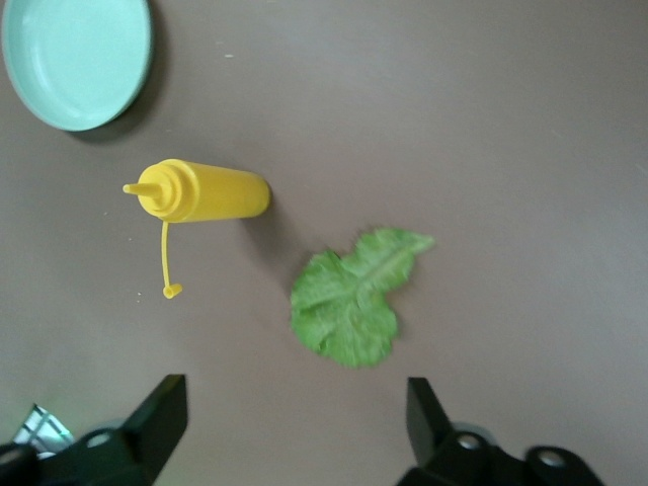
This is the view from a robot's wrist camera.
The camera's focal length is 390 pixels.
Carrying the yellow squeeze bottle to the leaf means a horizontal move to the right in the frame.
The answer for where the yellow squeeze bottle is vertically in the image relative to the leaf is up.
